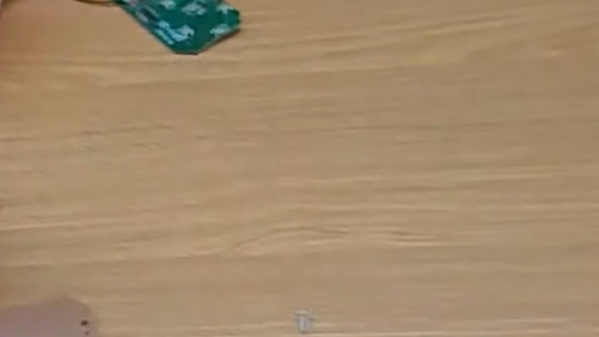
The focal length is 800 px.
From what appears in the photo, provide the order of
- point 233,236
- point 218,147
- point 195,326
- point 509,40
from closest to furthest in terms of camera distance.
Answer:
1. point 195,326
2. point 233,236
3. point 218,147
4. point 509,40

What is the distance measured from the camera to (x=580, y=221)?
0.29 m

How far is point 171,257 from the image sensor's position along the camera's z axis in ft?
0.92

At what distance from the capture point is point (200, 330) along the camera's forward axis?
26.1 cm

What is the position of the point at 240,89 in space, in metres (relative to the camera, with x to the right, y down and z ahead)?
(-0.025, -0.034, 0.344)

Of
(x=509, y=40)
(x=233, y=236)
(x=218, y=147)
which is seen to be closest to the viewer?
(x=233, y=236)

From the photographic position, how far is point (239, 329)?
0.26 meters

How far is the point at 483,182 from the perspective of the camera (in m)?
0.31

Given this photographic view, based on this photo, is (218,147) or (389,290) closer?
(389,290)

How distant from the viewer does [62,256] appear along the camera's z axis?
0.28 metres

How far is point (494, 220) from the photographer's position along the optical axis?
293 mm

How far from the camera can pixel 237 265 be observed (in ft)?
0.92

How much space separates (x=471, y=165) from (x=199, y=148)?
0.11 metres

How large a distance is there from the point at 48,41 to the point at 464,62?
0.19 m

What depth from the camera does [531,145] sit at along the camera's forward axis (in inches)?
12.52

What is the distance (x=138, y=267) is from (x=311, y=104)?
0.10m

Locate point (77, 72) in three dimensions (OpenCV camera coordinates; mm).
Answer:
(-101, -44, 355)

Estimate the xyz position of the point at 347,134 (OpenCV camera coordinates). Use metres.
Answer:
(0.019, -0.013, 0.324)

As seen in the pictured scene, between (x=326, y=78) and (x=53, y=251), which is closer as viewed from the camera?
(x=53, y=251)

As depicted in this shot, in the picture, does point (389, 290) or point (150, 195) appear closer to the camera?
point (389, 290)

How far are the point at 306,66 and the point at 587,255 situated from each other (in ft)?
0.45

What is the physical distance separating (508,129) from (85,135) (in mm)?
170

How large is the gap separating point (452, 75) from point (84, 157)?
6.16 inches
